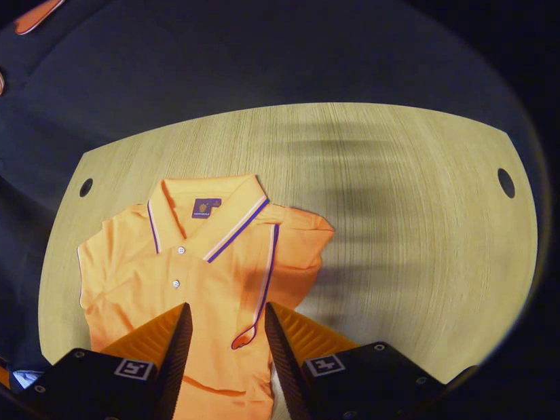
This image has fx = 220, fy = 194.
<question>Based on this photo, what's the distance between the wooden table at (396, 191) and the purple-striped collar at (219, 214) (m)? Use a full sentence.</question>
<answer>As the crow flies, the wooden table at (396, 191) to the purple-striped collar at (219, 214) is 0.221 meters.</answer>
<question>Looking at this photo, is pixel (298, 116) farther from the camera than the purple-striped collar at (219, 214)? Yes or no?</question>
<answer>Yes.</answer>
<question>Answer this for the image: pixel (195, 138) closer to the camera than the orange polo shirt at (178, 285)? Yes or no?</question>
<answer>No.</answer>
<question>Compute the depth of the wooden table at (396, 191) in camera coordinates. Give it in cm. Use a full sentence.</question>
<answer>The wooden table at (396, 191) is at a depth of 24.1 centimeters.</answer>
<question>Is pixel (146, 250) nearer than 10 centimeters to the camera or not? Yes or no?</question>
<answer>No.</answer>
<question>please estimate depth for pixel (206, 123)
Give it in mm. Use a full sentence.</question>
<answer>Pixel (206, 123) has a depth from the camera of 341 millimeters.</answer>
